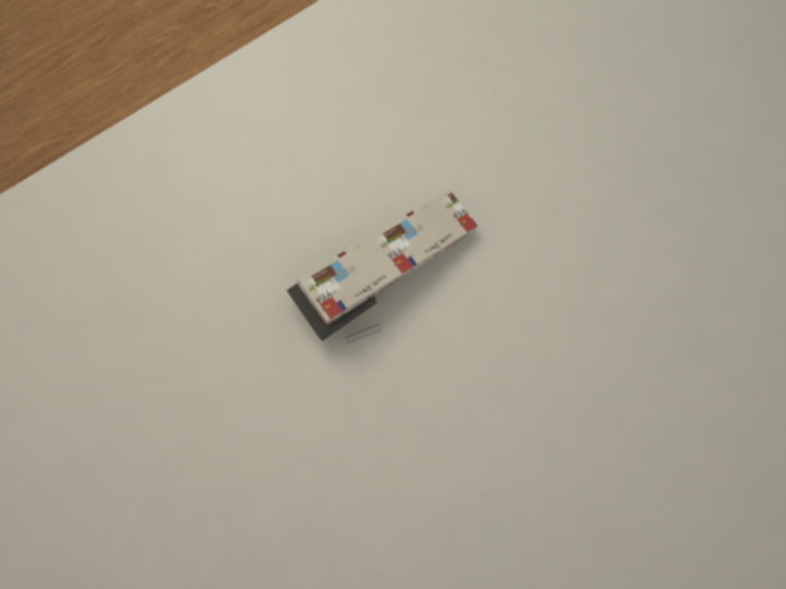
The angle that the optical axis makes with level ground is 78°.
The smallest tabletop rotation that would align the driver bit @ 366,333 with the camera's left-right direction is 22°.
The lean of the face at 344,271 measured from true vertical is 78°.
